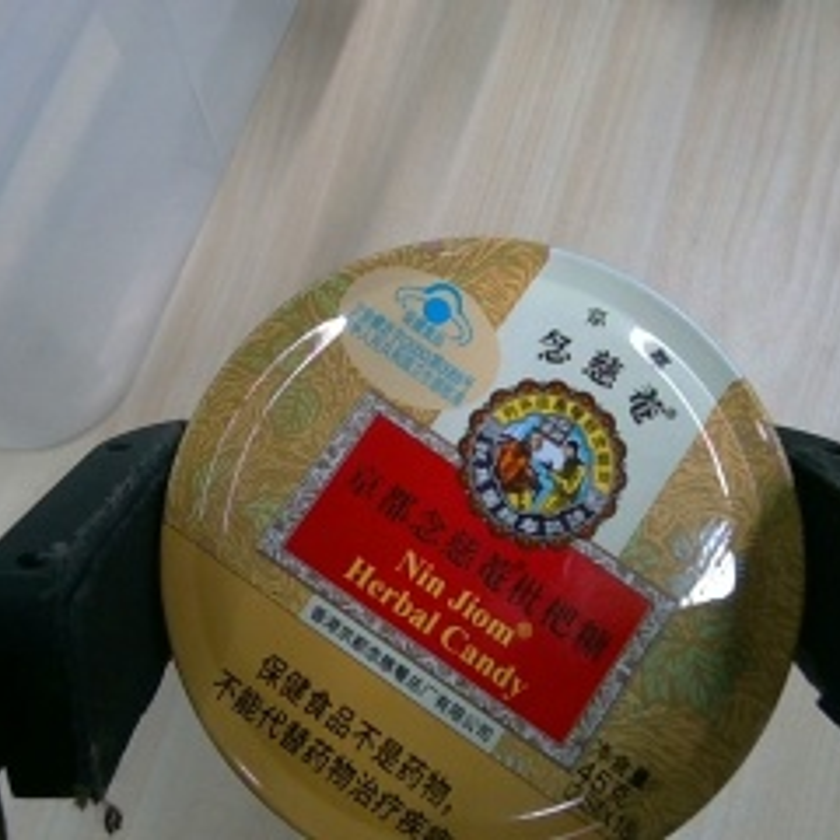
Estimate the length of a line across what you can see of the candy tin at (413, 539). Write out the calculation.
Physical size ≈ 6.8 cm
Endpoints: (166, 539), (799, 539)
Apparent size = 799 − 166 = 633 px
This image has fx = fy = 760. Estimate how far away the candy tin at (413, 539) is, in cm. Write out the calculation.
Depth = focal length × physical size ÷ apparent size = 760 × 6.8 ÷ 633 = 8.2 cm
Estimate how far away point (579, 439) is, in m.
0.08
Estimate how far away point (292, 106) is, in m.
0.22
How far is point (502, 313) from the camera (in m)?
0.08
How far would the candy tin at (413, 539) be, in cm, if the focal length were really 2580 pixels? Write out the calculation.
Depth = focal length × physical size ÷ apparent size = 2580 × 6.8 ÷ 633 = 27.7 cm
